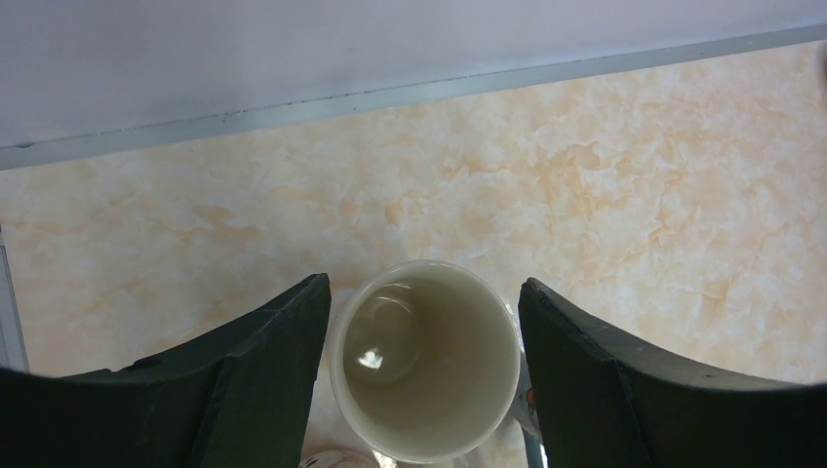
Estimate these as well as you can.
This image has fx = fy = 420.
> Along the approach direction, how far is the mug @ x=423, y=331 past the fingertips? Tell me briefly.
0.069 m along the approach axis.
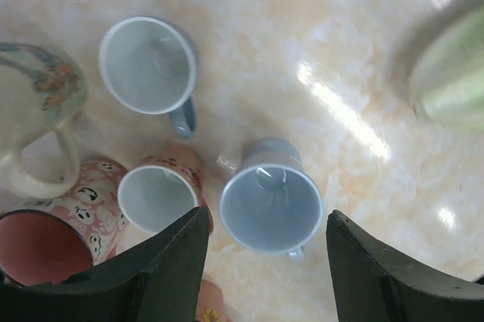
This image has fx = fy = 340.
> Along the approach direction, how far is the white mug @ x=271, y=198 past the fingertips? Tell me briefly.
0.118 m along the approach axis.
